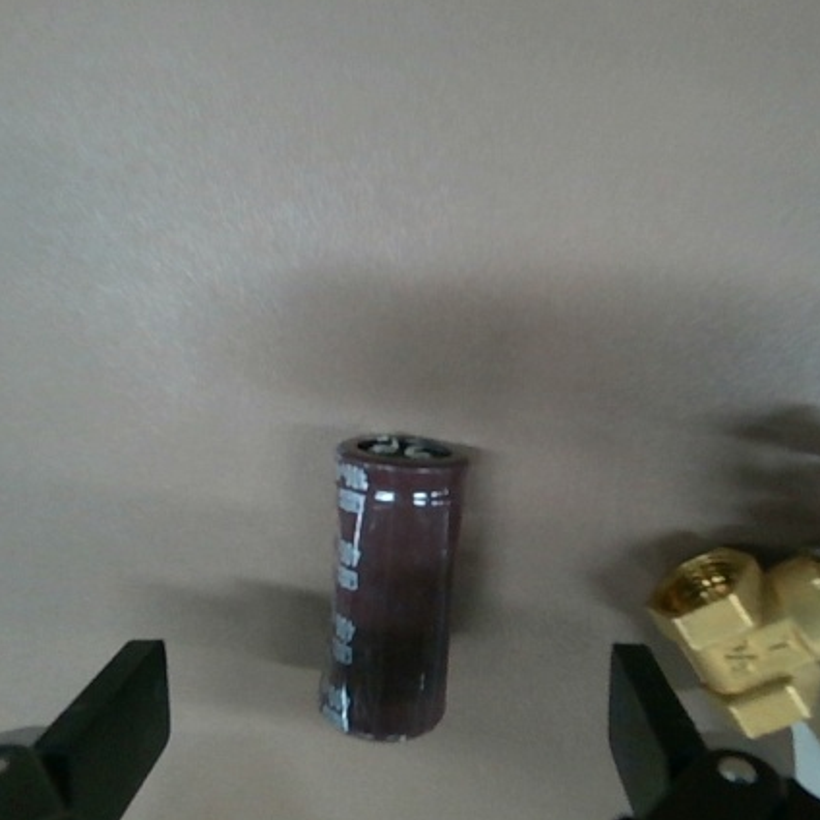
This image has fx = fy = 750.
true length of the dark brown electrolytic capacitor (m): 0.07
